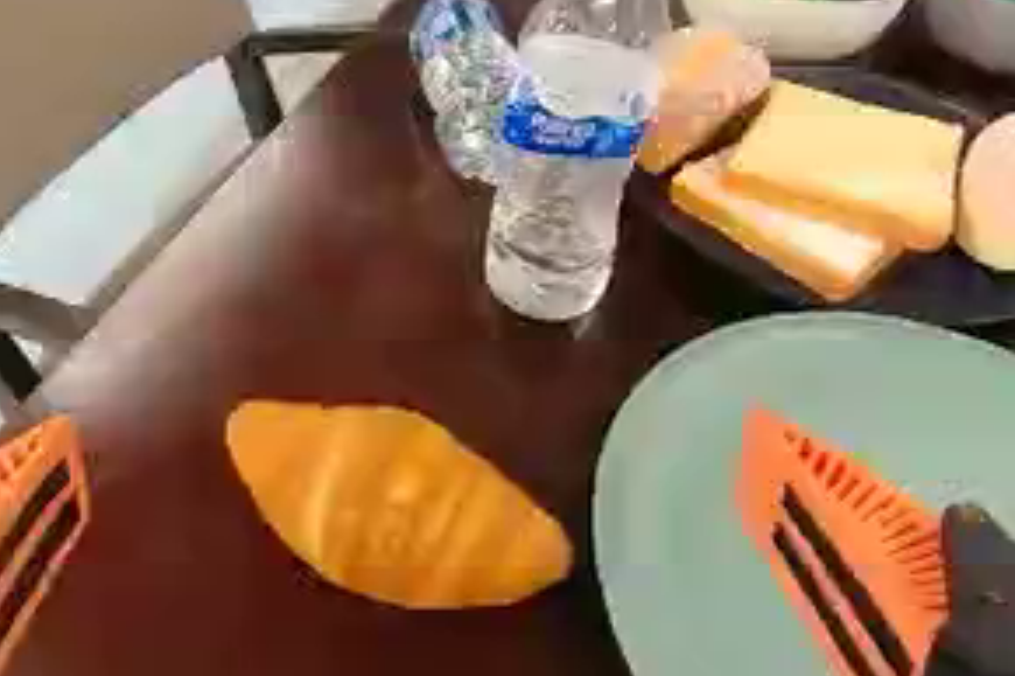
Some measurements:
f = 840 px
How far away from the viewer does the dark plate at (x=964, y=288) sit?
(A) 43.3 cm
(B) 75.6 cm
A
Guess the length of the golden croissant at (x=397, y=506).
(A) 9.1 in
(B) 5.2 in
B
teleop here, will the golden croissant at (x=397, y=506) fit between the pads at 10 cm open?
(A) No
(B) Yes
B
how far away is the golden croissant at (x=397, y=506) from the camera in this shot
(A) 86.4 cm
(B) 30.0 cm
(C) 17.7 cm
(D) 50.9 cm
B
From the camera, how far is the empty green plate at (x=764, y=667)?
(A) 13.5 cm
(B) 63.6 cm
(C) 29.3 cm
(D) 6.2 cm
C
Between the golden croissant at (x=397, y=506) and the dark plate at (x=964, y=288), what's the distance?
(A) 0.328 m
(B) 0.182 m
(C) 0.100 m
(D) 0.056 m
A
